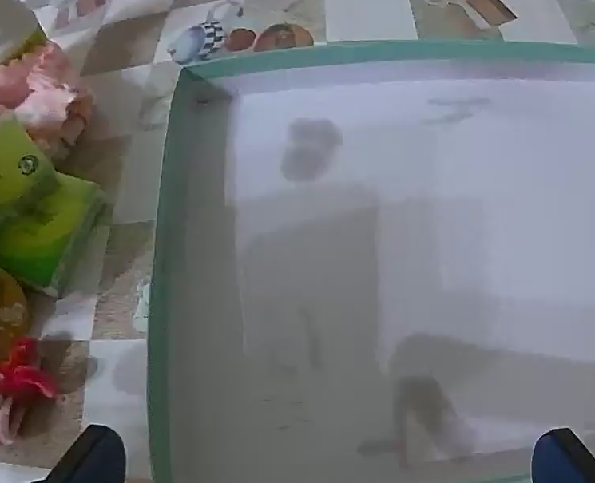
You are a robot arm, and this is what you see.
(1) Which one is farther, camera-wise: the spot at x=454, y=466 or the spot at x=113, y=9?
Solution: The spot at x=113, y=9
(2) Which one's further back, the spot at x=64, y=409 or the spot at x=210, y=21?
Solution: The spot at x=210, y=21
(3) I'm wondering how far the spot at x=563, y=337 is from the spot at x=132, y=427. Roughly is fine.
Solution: 202 mm
